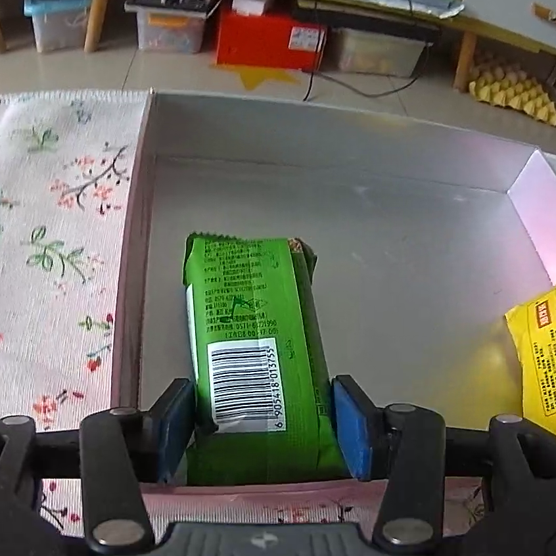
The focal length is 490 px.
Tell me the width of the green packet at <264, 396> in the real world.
about 4.0 centimeters

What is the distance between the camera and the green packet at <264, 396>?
about 13.9 centimeters

